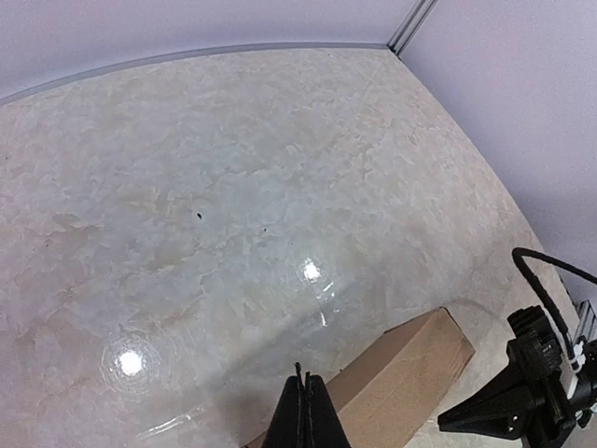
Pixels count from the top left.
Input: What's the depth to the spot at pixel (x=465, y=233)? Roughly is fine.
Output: 44 cm.
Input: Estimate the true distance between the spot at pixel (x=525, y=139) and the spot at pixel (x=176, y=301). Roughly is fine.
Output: 66 cm.
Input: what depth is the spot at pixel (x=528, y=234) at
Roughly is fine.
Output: 51 cm.
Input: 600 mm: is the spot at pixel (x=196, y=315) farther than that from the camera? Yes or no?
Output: No.
